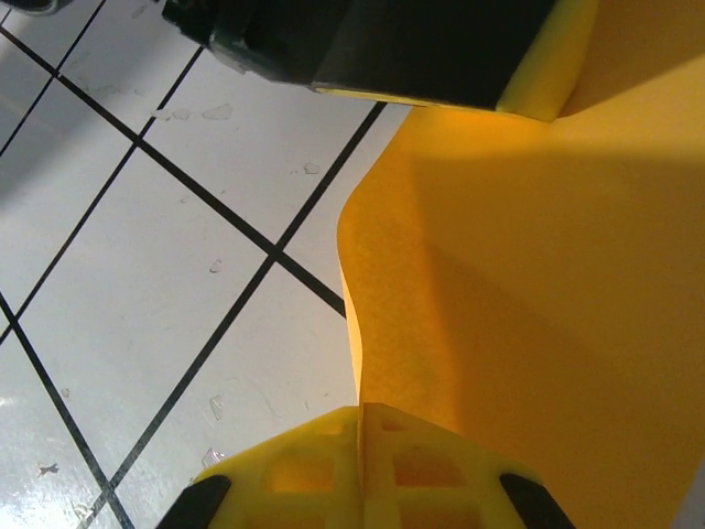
From this vantage point, how far off is the point at <86, 342> (inches)? A rough figure will do. Number only. 7
Tell me the distance from the viewpoint to the point at <299, 292>. Answer in inches. A rough figure will do. Number only. 5
hey which is further back, the point at <218, 162> or the point at <231, 479> point at <218, 162>
Please determine how far apart the point at <405, 371> and the point at <290, 19> are. Answer in inches. A rough figure will do. Number only. 3
Which one is more in the foreground, the point at <405, 371> or the point at <105, 362>? point at <405, 371>
I need to know: is the point at <290, 19> over 2 in from the camera? Reply YES or NO. YES
